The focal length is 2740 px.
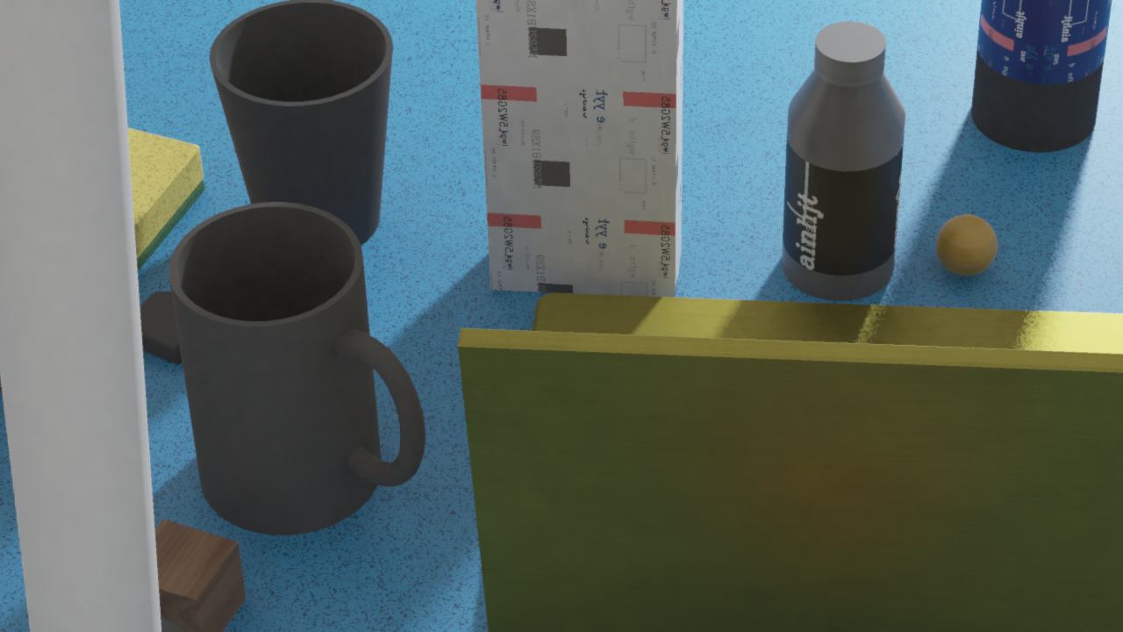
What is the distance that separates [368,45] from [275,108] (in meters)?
0.073

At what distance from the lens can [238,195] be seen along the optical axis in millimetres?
1295

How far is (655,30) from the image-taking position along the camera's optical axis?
1134mm

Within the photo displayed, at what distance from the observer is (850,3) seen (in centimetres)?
140.3

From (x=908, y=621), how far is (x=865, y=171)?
0.758ft

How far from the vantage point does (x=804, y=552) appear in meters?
1.001

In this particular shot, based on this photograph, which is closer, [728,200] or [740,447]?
[740,447]

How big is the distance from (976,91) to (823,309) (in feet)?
0.562

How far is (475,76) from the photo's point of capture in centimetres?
136.2

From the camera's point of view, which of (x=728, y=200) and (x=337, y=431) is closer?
(x=337, y=431)

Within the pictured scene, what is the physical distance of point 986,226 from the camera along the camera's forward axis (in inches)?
48.25

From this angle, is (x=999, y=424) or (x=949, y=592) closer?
(x=999, y=424)

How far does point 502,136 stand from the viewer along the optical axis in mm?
1180

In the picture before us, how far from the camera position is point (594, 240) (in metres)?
1.212

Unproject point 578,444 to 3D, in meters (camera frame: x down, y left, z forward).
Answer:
(0.045, -0.006, 0.960)

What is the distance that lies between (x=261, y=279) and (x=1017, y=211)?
36.5 cm

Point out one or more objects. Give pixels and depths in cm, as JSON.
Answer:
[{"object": "cube", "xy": [197, 578], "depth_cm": 106.1}, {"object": "ball", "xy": [966, 245], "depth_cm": 122.0}]

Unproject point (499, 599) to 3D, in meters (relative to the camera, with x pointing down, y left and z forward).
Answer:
(0.108, 0.023, 1.042)
